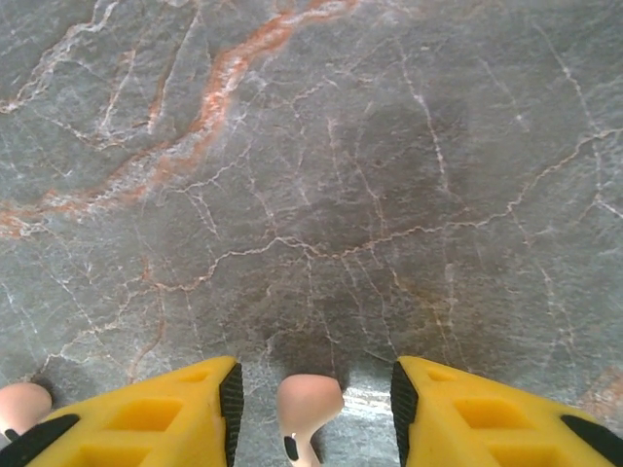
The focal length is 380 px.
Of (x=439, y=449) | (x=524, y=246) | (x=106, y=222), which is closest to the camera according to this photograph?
(x=439, y=449)

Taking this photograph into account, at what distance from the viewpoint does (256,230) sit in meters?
0.094

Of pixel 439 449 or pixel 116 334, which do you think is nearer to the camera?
pixel 439 449

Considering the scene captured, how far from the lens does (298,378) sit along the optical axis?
3.56 inches

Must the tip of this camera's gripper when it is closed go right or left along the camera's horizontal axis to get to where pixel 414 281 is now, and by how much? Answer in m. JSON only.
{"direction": "right", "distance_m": 0.023}

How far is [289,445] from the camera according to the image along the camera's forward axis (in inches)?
3.46

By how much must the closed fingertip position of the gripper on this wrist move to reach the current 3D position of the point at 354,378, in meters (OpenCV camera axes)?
(0.010, 0.003, 0.003)

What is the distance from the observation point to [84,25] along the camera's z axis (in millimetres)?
93

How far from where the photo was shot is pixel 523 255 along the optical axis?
0.082 metres

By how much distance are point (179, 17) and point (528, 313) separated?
0.105 m

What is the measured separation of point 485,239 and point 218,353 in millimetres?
74

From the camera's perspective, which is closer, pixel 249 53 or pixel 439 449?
pixel 439 449

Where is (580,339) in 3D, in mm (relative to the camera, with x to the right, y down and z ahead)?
(59, 24, 83)

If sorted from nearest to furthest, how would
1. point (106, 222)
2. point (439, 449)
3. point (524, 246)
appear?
point (439, 449) < point (524, 246) < point (106, 222)

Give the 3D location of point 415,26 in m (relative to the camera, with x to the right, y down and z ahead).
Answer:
(0.021, -0.042, 0.078)

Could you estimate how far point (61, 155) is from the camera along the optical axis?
10.2 cm

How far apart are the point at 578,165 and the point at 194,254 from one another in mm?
90

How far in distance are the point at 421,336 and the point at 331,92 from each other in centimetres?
6.0

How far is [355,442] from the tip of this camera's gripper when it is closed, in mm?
24

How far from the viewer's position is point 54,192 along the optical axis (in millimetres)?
104

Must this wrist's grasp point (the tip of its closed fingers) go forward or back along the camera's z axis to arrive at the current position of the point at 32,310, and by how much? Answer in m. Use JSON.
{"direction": "forward", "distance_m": 0.021}

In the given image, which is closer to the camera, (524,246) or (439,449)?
(439,449)

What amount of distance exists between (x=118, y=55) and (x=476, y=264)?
99 mm

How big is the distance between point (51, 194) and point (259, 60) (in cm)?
6.9

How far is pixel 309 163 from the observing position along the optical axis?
3.47 inches

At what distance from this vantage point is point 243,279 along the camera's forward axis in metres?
0.097

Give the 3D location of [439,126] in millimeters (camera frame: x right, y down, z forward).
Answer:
(26, -22, 81)
